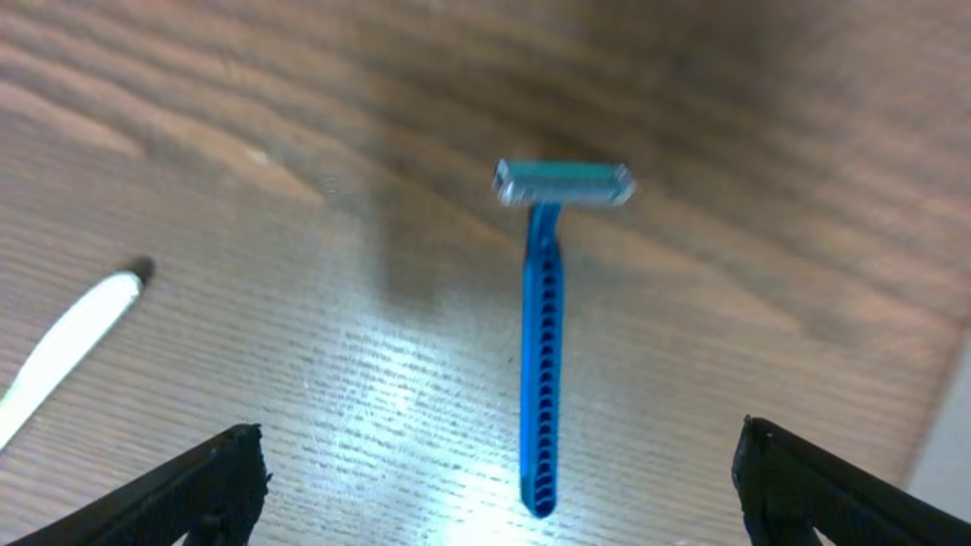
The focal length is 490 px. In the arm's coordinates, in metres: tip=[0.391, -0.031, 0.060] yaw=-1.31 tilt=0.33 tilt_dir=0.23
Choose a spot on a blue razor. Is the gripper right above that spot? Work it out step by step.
Blue razor: pixel (548, 184)
Going straight down, the gripper lands at: (484, 348)
Offset right in the picture ≈ 0.017 m
Offset up in the picture ≈ 0.053 m
Picture right, in the arm's axes = (cos(yaw), sin(yaw)) = (cos(-1.31), sin(-1.31)) = (0.258, -0.966)
Picture up, in the arm's axes = (-sin(yaw), cos(yaw)) = (0.966, 0.258)
Move = offset right × picture right + offset up × picture up = 0.017 × (0.258, -0.966) + 0.053 × (0.966, 0.258) = (0.056, -0.003) m
New position = tip + move = (0.391, -0.031) + (0.056, -0.003) = (0.447, -0.034) m
Length of the move = √(0.056² + (-0.003)²) = 0.056 m
Lined up (within 0.02 m)? 0.056 ≥ 0.02, so no
